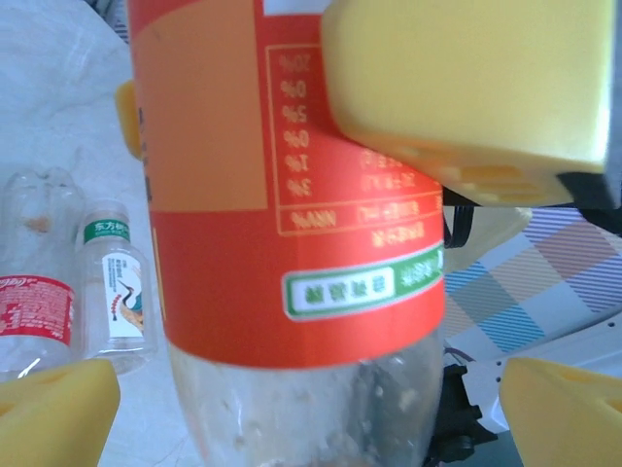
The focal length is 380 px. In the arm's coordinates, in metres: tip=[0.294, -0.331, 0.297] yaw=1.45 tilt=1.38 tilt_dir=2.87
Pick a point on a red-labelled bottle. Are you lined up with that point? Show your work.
Red-labelled bottle: pixel (34, 311)
Going straight down, the gripper lands at: (308, 379)
Offset right in the image ≈ -0.067 m
Offset up in the image ≈ 0.115 m
Image right, in the arm's axes = (cos(yaw), sin(yaw)) = (cos(1.45), sin(1.45)) = (0.121, 0.993)
Image up, in the arm's axes = (-sin(yaw), cos(yaw)) = (-0.993, 0.121)
Move = offset right × image right + offset up × image up = -0.067 × (0.121, 0.993) + 0.115 × (-0.993, 0.121) = (-0.122, -0.053) m
Target = tip + move = (0.294, -0.331) + (-0.122, -0.053) = (0.172, -0.384) m
Distance to move = √((-0.122)² + (-0.053)²) = 0.133 m
Lined up (within 0.02 m)? 0.133 ≥ 0.02, so no
